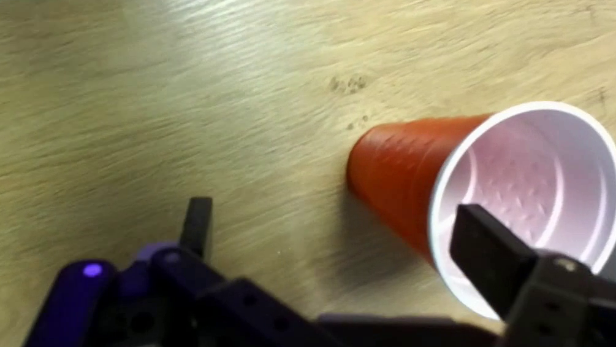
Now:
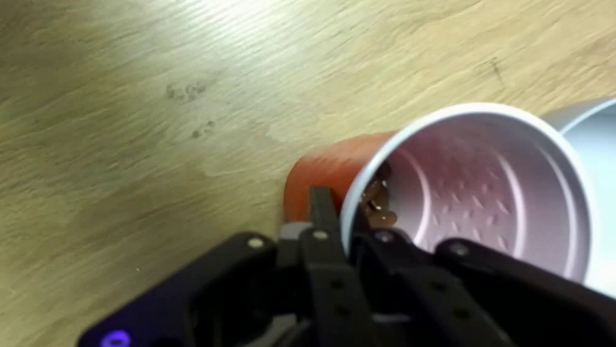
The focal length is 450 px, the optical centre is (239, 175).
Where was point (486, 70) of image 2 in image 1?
[595, 97]
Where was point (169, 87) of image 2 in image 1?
[334, 79]
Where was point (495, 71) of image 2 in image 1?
[601, 99]
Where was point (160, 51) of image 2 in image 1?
[331, 43]
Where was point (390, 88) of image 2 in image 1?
[518, 103]
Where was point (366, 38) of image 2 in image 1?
[507, 56]
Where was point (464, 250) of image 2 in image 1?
on the gripper
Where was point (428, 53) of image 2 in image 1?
[552, 76]
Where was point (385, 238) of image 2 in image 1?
on the gripper
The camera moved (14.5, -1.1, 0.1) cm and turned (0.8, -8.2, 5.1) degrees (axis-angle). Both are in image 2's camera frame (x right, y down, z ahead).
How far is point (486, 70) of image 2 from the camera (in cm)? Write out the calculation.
Same point in image 1: (595, 97)
Lens distortion: small
Without the rotation = (595, 97) rotated by (-0.8, 8.2, -5.1) degrees = (703, 54)
Disparity in x = 703 − 486 = 217 px
Pixels from centre = 703 − 239 = 464 px
Depth = (focal length × move right − pixels from centre × move ahead) / disparity = (450 × 14.5 − 464 × 0.1) / 217 = (6525 − 46.4) / 217 = 6478.6 / 217 = 29.9 cm
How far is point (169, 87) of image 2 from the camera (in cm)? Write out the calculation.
Same point in image 1: (334, 79)
Lens distortion: small
Without the rotation = (334, 79) rotated by (-0.8, 8.2, -5.1) degrees = (394, 71)
Disparity in x = 394 − 169 = 225 px
Pixels from centre = 394 − 239 = 155 px
Depth = (focal length × move right − pixels from centre × move ahead) / disparity = (450 × 14.5 − 155 × 0.1) / 225 = (6525 − 15.5) / 225 = 6509.5 / 225 = 28.9 cm
